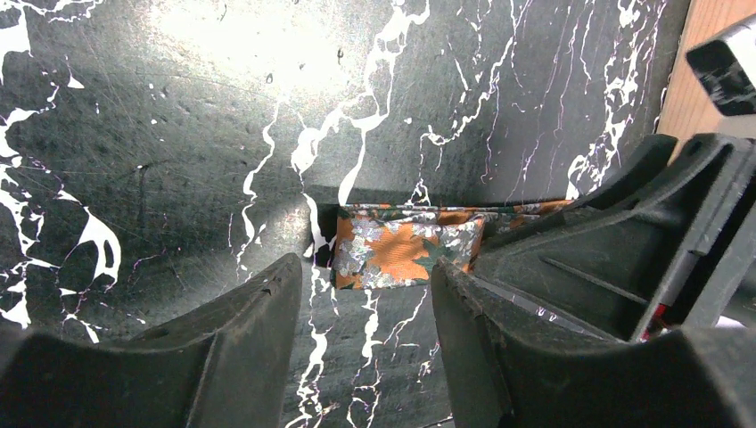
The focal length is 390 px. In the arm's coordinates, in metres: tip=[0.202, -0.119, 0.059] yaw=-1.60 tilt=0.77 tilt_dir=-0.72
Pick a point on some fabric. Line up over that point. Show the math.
Fabric: at (395, 240)
Where the gripper would land: (314, 228)
Offset right in the image: about 0.026 m
Offset up in the image: about 0.000 m
Image right, in the arm's axes = (cos(yaw), sin(yaw)) = (cos(-1.60), sin(-1.60)) = (-0.029, -1.000)
Image up, in the arm's axes = (-sin(yaw), cos(yaw)) = (1.000, -0.029)
Move = offset right * image right + offset up * image up = 0.026 * (-0.029, -1.000) + 0.000 * (1.000, -0.029) = (-0.001, -0.026) m
Goal = tip + move = (0.202, -0.119) + (-0.001, -0.026) = (0.201, -0.145) m
Length of the move = sqrt((-0.001)^2 + (-0.026)^2) = 0.026 m
Lined up before the move (within 0.02 m)? 0.026 >= 0.02, so no
